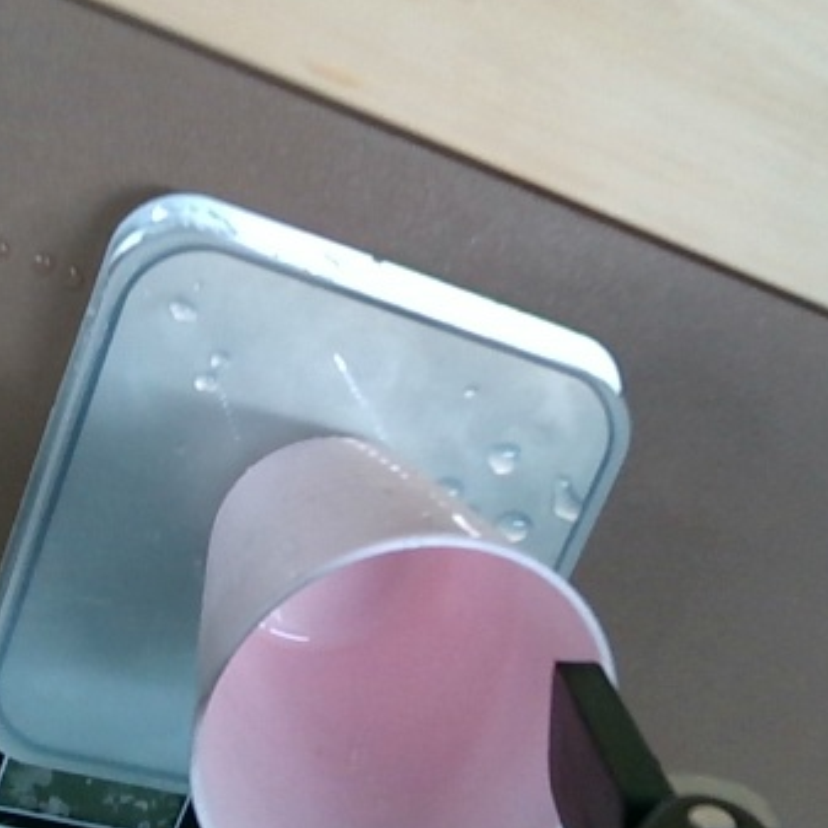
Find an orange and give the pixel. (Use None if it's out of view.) None
Locate the cup and estimate the distance from the camera (inches). (Use None if it's out of view.) (x=386, y=735), 8.0 inches
how far left-right is the scale @ (x=128, y=490) relative to the hand
(Unit: inches) Answer in a sentence. (Use None if it's out of view.) Laterally, the scale @ (x=128, y=490) lies away from the gripper tips by 1.5 inches left.
